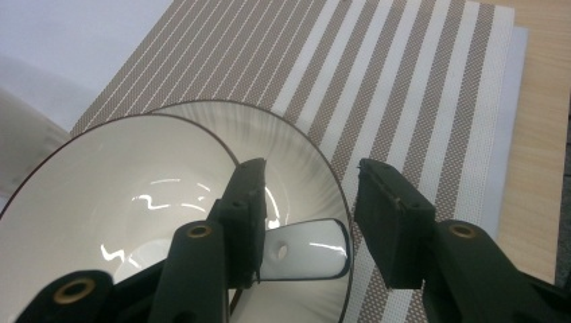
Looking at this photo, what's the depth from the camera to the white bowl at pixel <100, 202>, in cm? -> 15.4 cm
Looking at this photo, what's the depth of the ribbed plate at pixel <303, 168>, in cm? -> 17.6 cm
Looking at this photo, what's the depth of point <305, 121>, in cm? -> 21.4 cm
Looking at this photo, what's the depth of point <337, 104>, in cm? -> 21.7 cm
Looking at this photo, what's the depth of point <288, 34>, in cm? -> 25.4 cm
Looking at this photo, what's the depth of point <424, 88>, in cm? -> 21.4 cm
